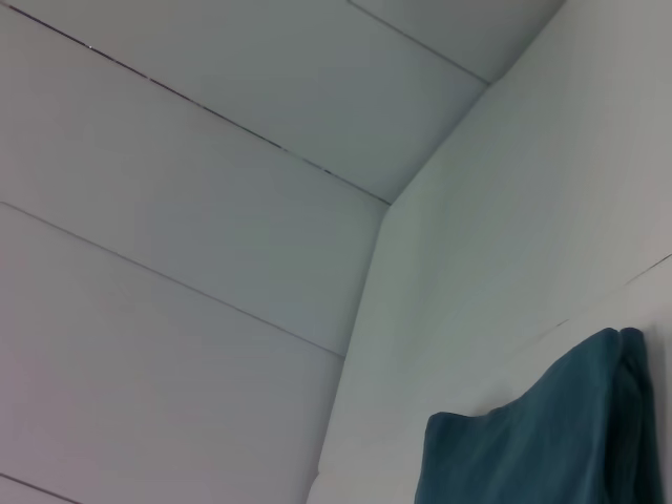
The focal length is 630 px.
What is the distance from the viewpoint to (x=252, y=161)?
123.6cm

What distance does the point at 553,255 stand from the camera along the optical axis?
24.39 inches

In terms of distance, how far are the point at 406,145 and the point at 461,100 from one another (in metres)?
0.146

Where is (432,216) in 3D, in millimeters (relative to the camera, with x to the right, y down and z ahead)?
(147, -63, 1040)

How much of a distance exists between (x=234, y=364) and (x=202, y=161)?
1.272 feet

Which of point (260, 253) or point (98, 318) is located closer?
point (98, 318)

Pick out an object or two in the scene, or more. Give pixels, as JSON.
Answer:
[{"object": "shirt", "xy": [537, 440]}]

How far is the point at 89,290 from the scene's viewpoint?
1008 mm

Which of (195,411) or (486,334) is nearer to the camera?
(486,334)

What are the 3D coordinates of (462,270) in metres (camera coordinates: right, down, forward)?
(0.155, 0.020, 0.817)

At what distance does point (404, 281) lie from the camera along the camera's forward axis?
102.2cm

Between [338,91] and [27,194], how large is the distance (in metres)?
0.546

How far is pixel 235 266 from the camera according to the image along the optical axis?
113.8cm

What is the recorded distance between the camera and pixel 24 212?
3.352 ft

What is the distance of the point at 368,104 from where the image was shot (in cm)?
114.7

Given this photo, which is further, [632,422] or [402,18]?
[402,18]

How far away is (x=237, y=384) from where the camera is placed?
105.1 centimetres

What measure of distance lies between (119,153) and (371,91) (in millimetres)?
456
